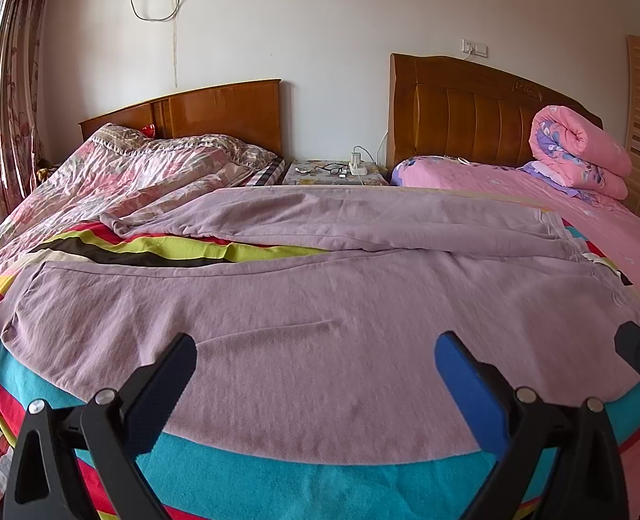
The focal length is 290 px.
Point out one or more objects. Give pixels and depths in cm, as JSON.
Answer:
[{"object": "floral quilt", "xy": [98, 181], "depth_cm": 117.7}, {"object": "bright striped blanket", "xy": [318, 490], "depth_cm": 14.4}, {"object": "nightstand", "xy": [334, 174], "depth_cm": 140.2}]

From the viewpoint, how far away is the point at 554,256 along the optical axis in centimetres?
34.6

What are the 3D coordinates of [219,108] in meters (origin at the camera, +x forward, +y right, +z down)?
(1.434, -0.581, -0.870)

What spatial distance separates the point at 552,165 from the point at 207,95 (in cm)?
198.8

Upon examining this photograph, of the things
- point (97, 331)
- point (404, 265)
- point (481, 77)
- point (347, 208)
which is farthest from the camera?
point (481, 77)

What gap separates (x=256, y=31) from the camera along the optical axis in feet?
4.029

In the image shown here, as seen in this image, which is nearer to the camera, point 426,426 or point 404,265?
point 426,426

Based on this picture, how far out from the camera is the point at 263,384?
0.717 ft

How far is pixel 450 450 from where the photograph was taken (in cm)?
15.9

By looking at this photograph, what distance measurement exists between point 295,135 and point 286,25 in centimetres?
68.9

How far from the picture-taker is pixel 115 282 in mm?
307

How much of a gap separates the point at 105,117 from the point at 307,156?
1.464 metres

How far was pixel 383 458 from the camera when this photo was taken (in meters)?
0.162

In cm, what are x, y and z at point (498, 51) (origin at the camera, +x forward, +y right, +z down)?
(119.1, 113.3, -130.0)

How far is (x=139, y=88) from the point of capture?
136.2 centimetres

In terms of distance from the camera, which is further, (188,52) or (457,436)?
(188,52)

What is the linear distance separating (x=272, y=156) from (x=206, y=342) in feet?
4.650

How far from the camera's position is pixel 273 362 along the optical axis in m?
0.239
